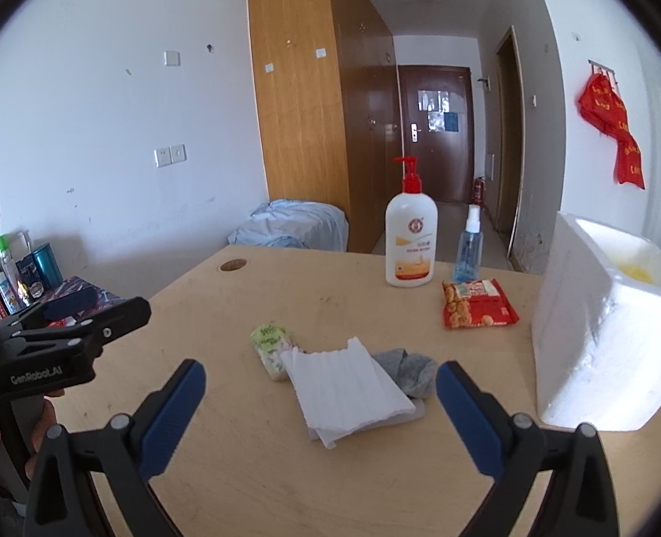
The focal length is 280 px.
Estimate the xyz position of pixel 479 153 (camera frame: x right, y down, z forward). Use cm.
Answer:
(208.6, -163.0, 322.7)

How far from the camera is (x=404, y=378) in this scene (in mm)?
258

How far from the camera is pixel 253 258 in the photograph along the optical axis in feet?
1.902

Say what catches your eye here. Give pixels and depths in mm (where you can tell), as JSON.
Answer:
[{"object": "white foam box", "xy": [589, 332]}, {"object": "small spray bottle", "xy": [469, 249], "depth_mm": 393}, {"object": "white folded cloth", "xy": [347, 383], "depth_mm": 234}, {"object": "pump bottle", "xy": [411, 242], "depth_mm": 390}, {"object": "green tissue pack", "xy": [273, 344], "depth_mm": 301}, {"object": "red snack packet", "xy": [478, 309], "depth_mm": 328}]

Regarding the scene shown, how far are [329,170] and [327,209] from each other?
25.3 cm

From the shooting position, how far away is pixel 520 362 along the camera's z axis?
257 millimetres

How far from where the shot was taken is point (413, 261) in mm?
403

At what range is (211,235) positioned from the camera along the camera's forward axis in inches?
55.54

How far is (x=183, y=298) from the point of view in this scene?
454 millimetres

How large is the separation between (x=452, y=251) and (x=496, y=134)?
1615 millimetres

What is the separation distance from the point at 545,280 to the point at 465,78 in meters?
3.968

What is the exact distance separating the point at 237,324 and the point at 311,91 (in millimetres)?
1550

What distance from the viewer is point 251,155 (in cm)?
162.2

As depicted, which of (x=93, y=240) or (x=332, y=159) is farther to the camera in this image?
(x=332, y=159)

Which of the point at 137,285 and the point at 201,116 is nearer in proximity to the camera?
the point at 137,285

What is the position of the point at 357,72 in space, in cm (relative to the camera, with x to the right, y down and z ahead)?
(19.9, -138.0, 158.1)

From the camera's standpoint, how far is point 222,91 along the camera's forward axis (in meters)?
1.272
